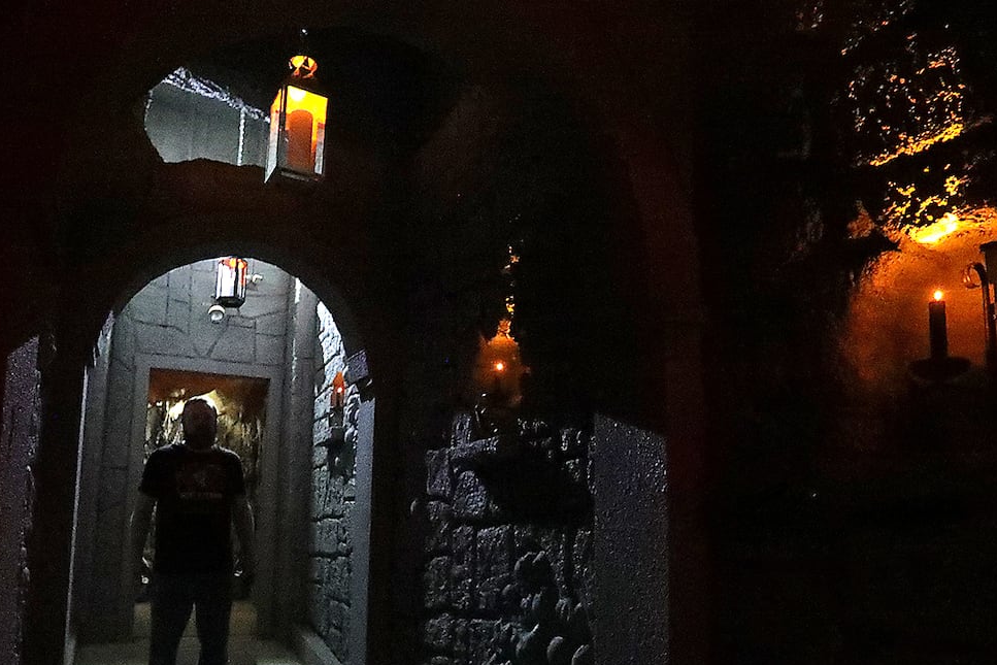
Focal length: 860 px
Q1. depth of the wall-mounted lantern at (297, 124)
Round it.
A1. Maybe 2.41 m.

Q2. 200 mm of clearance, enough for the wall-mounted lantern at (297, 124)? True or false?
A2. true

